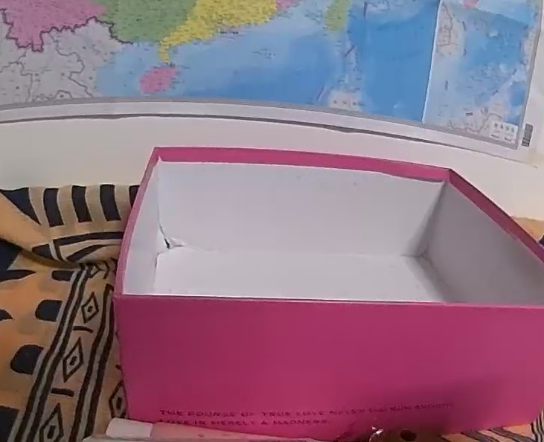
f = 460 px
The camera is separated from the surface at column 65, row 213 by 42.0 cm.
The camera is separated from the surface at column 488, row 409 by 25.7 cm.
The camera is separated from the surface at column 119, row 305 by 19.0 cm.
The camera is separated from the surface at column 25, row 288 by 37.4 cm.
